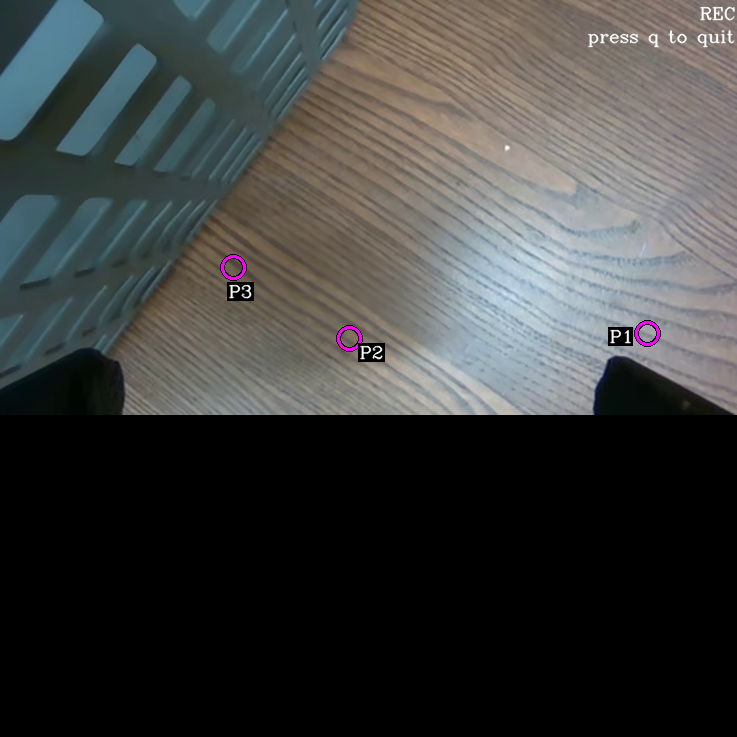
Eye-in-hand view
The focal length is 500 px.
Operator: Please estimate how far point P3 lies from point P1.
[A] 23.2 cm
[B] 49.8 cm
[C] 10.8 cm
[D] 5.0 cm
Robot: [A]
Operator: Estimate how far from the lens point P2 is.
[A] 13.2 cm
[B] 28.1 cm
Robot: [B]
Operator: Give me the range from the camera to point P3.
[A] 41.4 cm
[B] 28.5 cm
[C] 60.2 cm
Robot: [B]
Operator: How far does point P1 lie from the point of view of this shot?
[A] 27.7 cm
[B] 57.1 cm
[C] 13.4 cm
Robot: [A]
